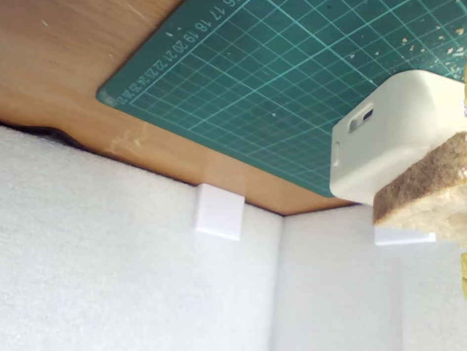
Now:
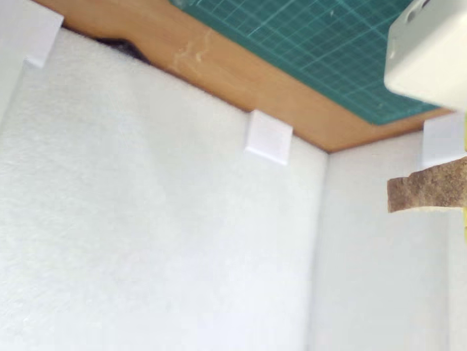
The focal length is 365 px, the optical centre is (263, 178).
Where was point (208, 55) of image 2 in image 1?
[148, 141]
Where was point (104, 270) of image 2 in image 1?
out of view
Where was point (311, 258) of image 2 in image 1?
[271, 333]
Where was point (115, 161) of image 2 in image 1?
[44, 263]
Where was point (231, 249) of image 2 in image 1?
[183, 340]
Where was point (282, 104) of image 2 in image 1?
[232, 179]
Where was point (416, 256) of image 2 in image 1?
[376, 337]
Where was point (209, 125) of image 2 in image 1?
[154, 205]
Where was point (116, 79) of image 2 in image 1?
[44, 170]
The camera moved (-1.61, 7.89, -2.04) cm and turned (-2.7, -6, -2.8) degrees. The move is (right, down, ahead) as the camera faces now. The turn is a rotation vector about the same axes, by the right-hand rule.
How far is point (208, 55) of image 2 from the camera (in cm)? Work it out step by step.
In image 1: (148, 141)
Lens distortion: small
Without the rotation = (148, 141) rotated by (2.7, 6, 2.8) degrees = (191, 120)
Shift in y = 120 − 55 = 65 px
Pixels from centre = 120 − 178 = -58 px
Depth = (focal length × move down − pixels from centre × move ahead) ÷ shift = (365 × 7.89 − (-58) × (-2.04)) ÷ 65 = (2879.85 − 118.32) ÷ 65 = 2761.53 ÷ 65 = 42.5 cm
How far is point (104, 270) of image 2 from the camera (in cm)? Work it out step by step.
In image 1: out of view, so can't triangulate
Depth by eye ≈ 41.4 cm
